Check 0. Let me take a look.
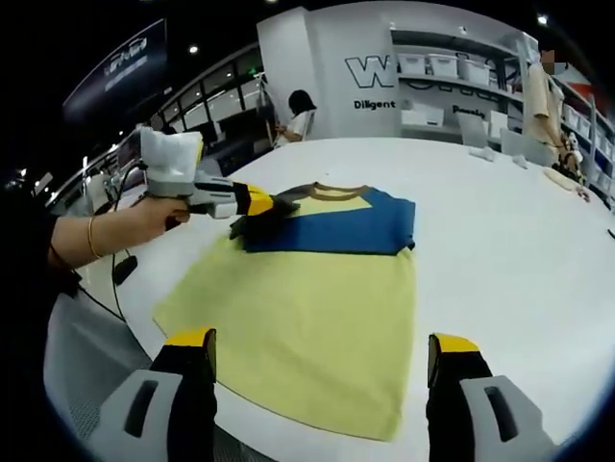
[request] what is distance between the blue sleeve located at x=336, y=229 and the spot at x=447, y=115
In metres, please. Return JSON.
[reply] {"estimate_m": 2.66}
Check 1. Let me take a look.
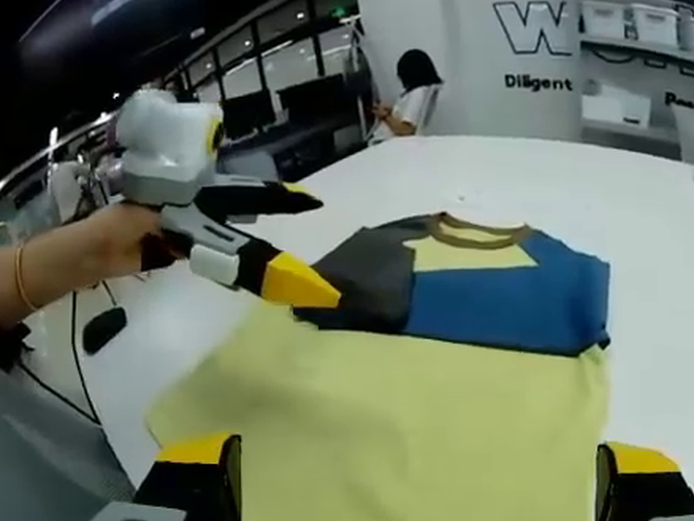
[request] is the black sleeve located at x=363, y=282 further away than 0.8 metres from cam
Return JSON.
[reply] {"estimate": false}
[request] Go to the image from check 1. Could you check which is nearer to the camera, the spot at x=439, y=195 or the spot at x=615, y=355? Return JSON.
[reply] {"estimate": "spot at x=615, y=355"}
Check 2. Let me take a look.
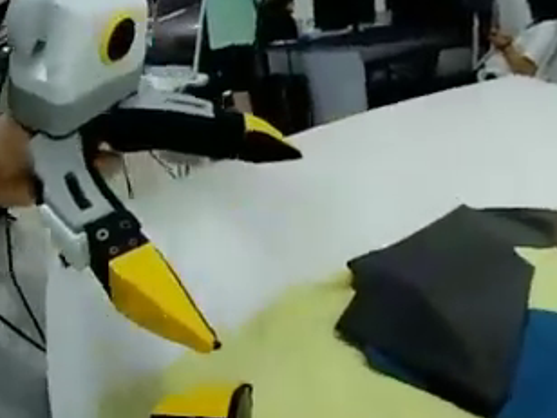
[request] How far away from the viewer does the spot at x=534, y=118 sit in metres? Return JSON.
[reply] {"estimate_m": 0.58}
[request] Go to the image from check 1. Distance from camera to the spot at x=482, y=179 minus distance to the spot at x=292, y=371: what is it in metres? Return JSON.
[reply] {"estimate_m": 0.33}
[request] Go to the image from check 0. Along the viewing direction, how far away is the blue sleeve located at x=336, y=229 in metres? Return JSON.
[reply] {"estimate_m": 0.34}
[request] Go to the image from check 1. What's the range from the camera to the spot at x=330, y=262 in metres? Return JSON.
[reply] {"estimate_m": 0.43}
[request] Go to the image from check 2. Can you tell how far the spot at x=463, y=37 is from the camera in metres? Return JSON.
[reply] {"estimate_m": 2.20}
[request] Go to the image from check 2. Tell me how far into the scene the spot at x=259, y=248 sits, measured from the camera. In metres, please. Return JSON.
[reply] {"estimate_m": 0.38}
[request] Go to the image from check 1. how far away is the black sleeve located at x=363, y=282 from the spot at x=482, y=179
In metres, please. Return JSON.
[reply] {"estimate_m": 0.39}
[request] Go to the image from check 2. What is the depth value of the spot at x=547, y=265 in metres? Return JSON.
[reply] {"estimate_m": 0.26}
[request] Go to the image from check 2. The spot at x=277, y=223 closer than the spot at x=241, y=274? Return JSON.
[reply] {"estimate": false}
